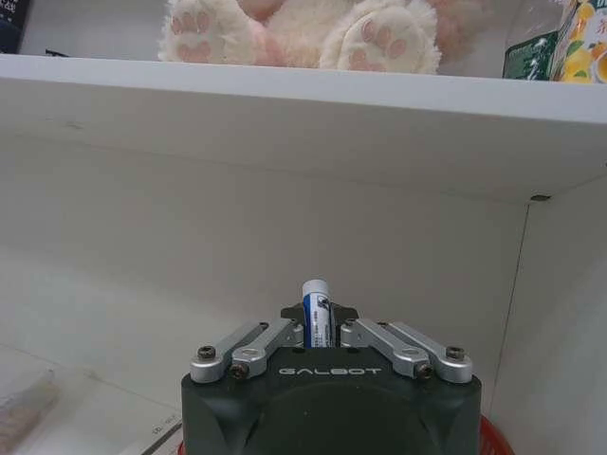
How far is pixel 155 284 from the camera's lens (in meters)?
0.495

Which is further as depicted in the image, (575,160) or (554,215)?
(554,215)

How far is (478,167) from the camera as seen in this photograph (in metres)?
0.267

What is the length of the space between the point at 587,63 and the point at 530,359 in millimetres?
218

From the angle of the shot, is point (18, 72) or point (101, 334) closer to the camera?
point (18, 72)

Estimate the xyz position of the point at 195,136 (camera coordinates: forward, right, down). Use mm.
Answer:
(348, -97, -88)

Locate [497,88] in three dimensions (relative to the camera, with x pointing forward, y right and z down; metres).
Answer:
(0.171, 0.093, -0.066)

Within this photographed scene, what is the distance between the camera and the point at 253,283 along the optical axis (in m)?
0.454

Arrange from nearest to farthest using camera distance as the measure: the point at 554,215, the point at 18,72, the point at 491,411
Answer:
the point at 18,72
the point at 554,215
the point at 491,411

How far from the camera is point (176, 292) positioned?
0.485 meters

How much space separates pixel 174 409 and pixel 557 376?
1.400 ft

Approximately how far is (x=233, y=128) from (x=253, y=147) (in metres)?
0.060

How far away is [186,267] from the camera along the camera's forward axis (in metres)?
0.482

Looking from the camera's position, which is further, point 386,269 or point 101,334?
point 101,334

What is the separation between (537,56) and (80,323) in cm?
61.2

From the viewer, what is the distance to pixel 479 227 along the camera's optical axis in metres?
0.386

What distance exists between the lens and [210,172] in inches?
18.87

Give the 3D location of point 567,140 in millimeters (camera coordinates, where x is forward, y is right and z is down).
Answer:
(187, 137, -46)

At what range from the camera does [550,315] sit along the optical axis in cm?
27.0

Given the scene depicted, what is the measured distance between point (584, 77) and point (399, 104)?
9.9 cm

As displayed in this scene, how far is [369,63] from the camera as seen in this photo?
21.2 cm

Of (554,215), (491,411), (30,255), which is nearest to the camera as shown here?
(554,215)

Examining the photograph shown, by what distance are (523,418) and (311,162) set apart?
279mm
